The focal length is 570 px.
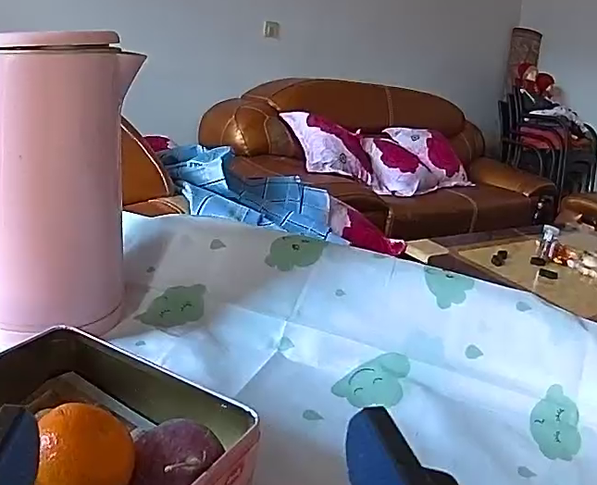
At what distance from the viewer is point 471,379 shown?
0.411 m

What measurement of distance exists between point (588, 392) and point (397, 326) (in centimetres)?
16.5

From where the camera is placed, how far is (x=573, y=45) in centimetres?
398.8

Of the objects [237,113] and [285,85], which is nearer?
[237,113]

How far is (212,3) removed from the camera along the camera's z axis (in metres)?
2.662

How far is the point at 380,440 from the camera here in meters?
0.109

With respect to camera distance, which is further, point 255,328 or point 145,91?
point 145,91

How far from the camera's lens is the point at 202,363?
39.4 cm

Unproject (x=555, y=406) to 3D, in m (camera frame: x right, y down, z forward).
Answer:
(0.201, 0.120, 0.390)

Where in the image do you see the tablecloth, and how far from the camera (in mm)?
(508, 334), 424 mm

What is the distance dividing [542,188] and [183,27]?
235.5cm

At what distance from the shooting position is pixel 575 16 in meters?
3.931

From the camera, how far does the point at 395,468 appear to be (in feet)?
0.328

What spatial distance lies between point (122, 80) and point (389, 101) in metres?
3.054

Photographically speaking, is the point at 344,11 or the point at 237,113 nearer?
the point at 237,113

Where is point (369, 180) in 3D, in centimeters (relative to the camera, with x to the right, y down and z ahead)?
(33.5, -28.4, 262.5)

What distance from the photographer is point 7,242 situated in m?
0.360

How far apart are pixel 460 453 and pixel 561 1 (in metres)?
4.716

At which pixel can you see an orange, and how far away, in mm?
(87, 454), 209 mm
